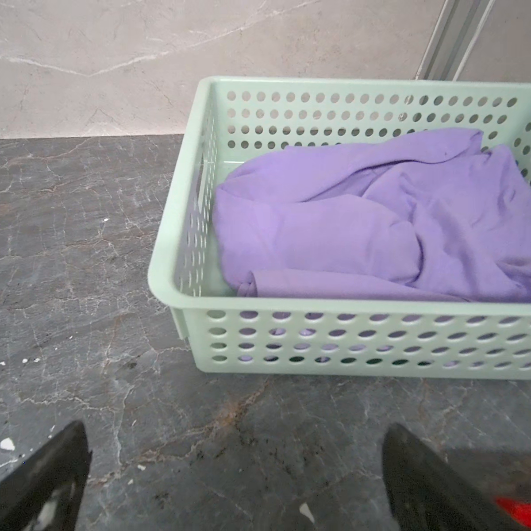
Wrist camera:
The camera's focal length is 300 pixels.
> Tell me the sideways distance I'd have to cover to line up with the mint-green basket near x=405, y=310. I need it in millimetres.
70 mm to the right
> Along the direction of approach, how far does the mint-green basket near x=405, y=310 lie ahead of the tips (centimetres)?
3.9 cm
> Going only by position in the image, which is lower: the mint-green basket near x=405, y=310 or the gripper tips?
the gripper tips
